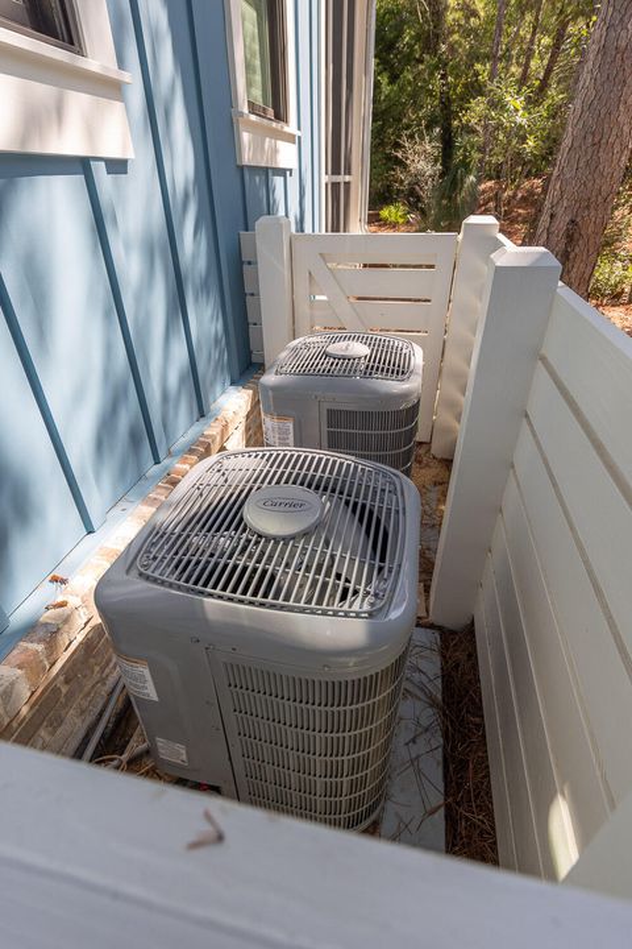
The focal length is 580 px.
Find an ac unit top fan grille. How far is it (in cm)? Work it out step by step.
Position in the image: (285, 562)
Edges: (148, 538), (403, 533)
Size in pixels = sqrt((403 - 148)**2 + (538 - 533)**2) = 255 px
Physical size ~ 59.9 cm
Distance from the camera = focal length * physical size / size in pixels = 580 * 59.9 / 255 = 136.2 cm
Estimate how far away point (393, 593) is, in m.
1.260
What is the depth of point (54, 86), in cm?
171.9
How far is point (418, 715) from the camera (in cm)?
204.0
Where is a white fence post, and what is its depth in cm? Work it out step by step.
Position in the image: (491, 422)
Edges: (447, 625), (528, 248)
Size in pixels = sqrt((528 - 447)**2 + (625 - 248)**2) = 386 px
Physical size ~ 125.9 cm
Distance from the camera = focal length * physical size / size in pixels = 580 * 125.9 / 386 = 189.2 cm
